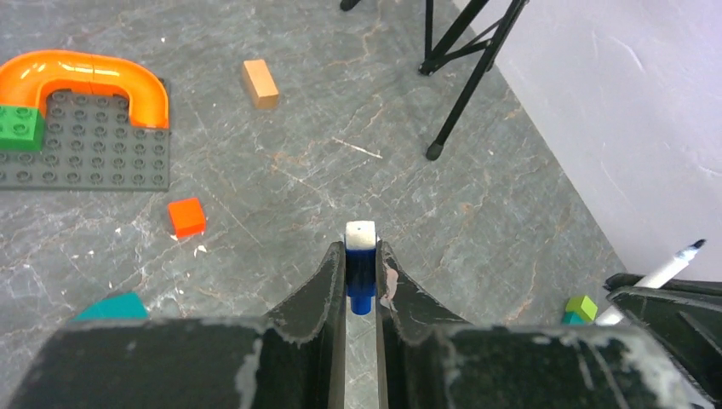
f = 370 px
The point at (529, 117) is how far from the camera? It's roughly 658 millimeters from the lens.
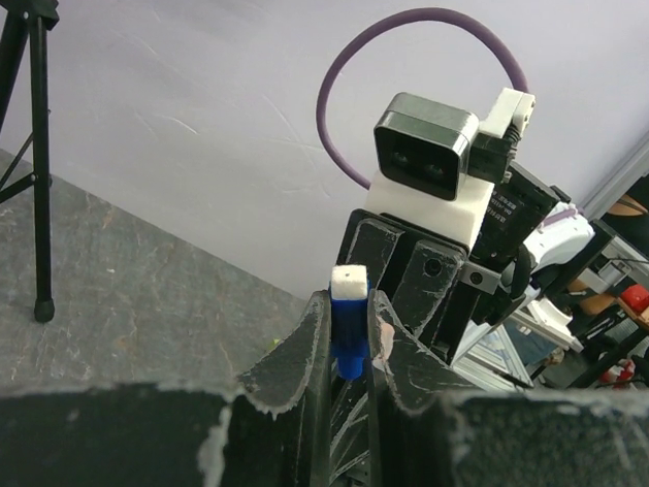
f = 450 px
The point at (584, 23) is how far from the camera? It's roughly 628 millimeters from the lens.
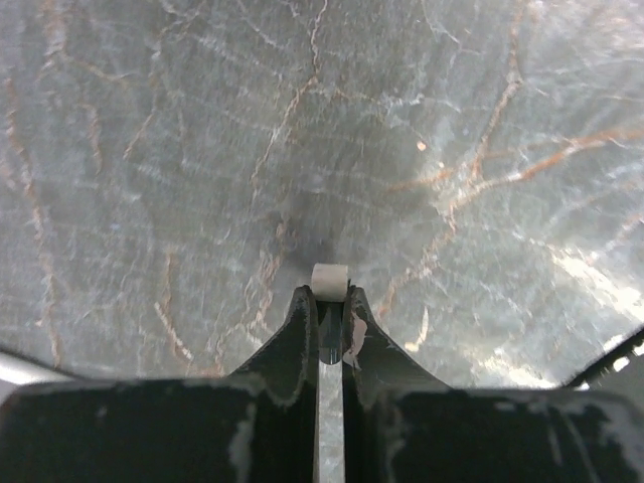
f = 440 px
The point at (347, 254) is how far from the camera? It's roughly 157 millimeters from the lens.
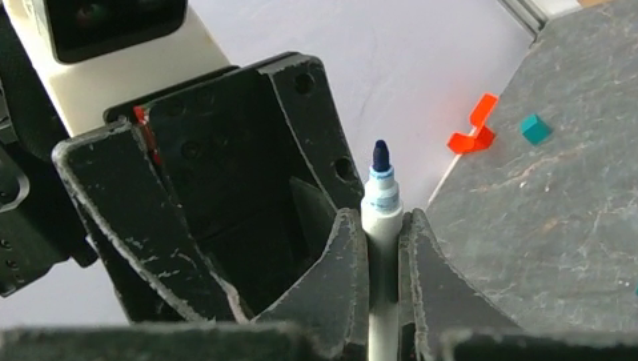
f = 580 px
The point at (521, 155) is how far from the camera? It's roughly 694 millimeters from the lens.
